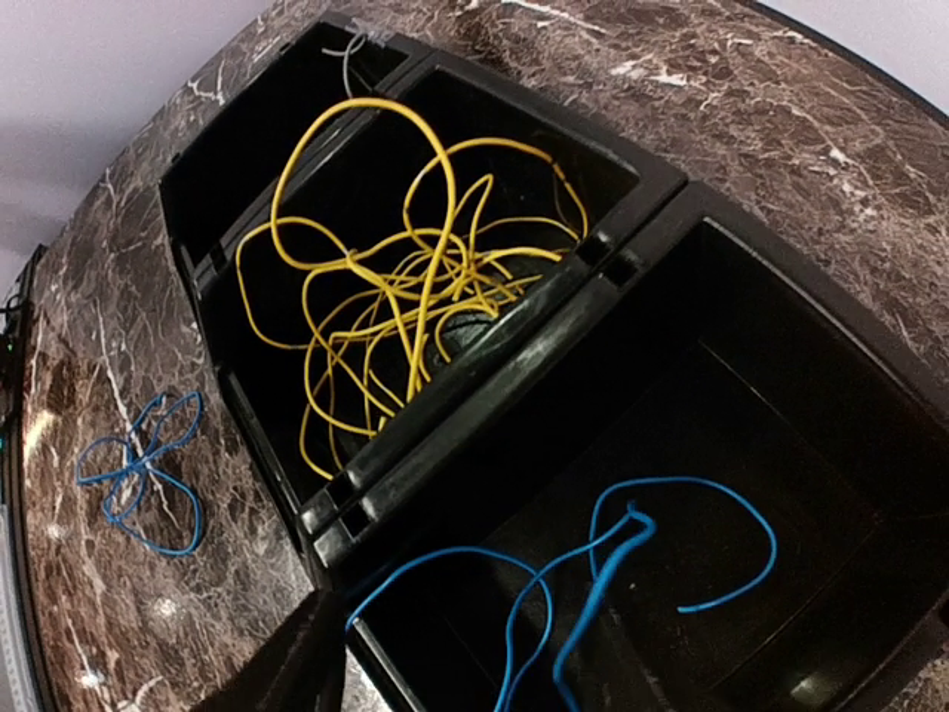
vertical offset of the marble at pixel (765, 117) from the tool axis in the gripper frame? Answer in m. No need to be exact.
up by 0.11 m
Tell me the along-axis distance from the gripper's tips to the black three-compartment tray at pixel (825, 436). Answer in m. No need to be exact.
0.05 m
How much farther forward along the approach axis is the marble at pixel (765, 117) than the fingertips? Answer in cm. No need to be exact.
17 cm
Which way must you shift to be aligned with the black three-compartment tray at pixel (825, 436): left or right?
right
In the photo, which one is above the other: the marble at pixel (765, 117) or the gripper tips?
the marble at pixel (765, 117)
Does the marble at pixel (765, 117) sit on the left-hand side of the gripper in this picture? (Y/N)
N
